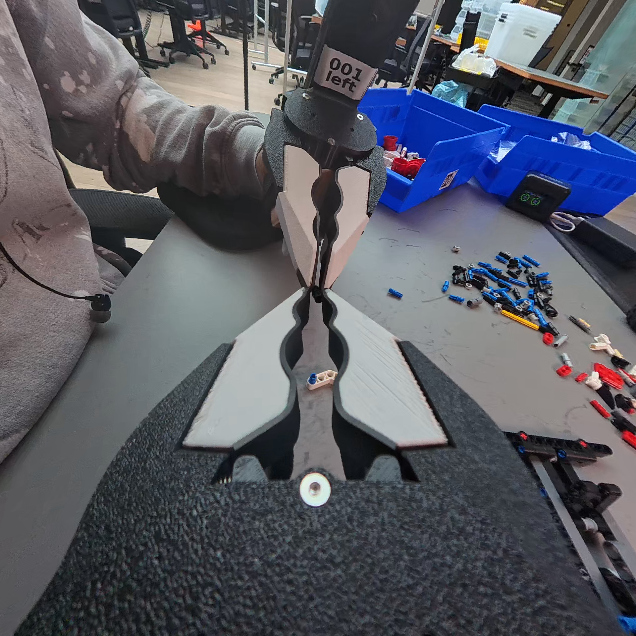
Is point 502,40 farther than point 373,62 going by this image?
Yes

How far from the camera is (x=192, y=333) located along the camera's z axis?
0.22 metres

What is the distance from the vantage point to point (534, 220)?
487 millimetres

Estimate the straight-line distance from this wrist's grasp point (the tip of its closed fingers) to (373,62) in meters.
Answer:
0.16

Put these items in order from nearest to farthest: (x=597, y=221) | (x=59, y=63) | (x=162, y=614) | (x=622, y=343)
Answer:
(x=162, y=614)
(x=59, y=63)
(x=622, y=343)
(x=597, y=221)

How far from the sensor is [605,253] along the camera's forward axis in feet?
1.45

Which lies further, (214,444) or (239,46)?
(239,46)

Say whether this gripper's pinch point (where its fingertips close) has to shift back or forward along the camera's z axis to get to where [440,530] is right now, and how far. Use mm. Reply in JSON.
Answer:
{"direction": "back", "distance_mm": 106}

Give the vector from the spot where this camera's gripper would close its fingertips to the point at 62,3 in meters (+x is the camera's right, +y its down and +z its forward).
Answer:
(-0.208, -0.242, 0.065)

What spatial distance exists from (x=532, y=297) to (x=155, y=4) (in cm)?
566.9

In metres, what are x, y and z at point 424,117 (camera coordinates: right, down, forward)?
(0.221, -0.419, 0.556)

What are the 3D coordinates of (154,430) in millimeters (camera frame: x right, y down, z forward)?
(-41, 28, 66)

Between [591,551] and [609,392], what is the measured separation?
0.14m

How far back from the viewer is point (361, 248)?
13.31 inches

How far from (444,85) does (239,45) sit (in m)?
4.13

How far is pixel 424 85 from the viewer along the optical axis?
160.20 inches

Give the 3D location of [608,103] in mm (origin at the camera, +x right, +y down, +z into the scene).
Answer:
(4277, -3161, 3926)

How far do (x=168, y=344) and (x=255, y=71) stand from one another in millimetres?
5134

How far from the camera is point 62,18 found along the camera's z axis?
0.22 m

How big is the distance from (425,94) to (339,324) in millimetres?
663

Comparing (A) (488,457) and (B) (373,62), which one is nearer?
(A) (488,457)

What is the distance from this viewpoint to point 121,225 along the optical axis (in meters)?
0.38

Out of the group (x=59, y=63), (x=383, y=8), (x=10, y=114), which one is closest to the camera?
(x=383, y=8)

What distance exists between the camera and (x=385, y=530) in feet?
0.15

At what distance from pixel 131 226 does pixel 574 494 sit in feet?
1.74

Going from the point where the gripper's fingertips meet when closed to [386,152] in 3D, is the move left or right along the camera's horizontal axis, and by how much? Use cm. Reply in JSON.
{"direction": "right", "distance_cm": 13.7}

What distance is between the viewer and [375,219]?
39.4 centimetres
